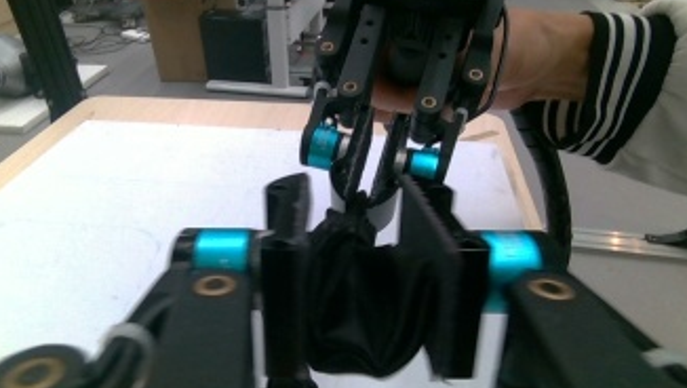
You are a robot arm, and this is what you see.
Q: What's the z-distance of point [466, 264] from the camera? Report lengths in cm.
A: Roughly 7.8 cm
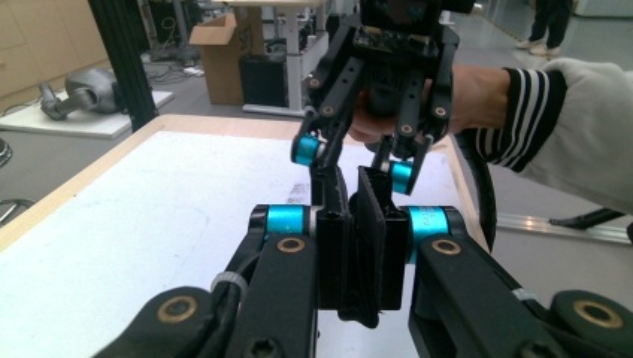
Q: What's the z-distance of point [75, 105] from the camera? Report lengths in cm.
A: Roughly 200.8 cm
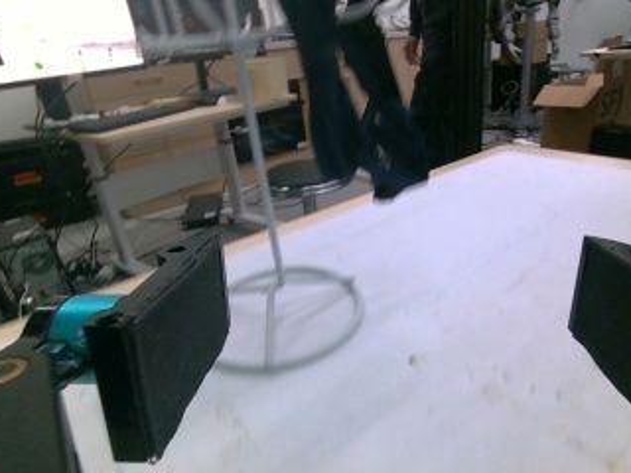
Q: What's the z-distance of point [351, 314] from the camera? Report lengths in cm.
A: Roughly 33.5 cm
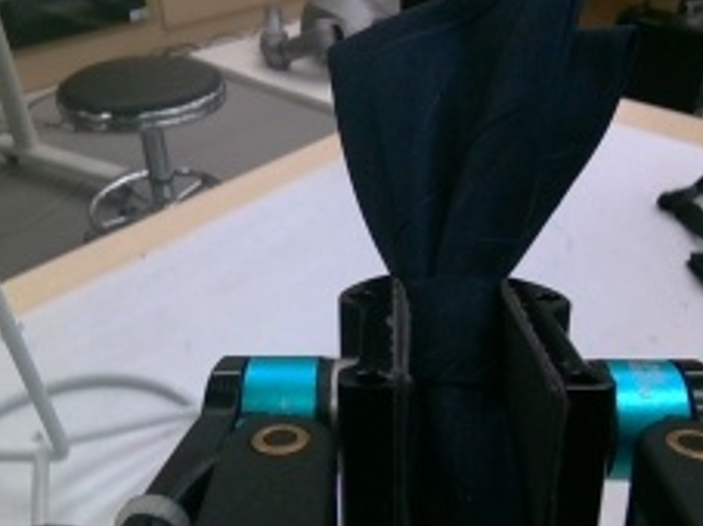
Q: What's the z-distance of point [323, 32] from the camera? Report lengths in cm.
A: Roughly 241.0 cm
